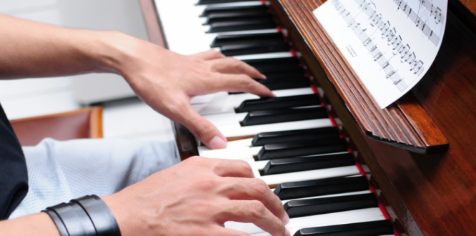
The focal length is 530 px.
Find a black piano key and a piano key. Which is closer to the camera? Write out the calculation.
Black piano key: pixel (321, 187), depth ~ 49.1 cm
Piano key: pixel (243, 97), depth ~ 58.5 cm
Compare the depths: 49.1 < 58.5
Answer: black piano key
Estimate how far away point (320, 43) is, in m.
0.536
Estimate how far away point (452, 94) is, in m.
0.442
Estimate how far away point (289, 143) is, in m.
0.524
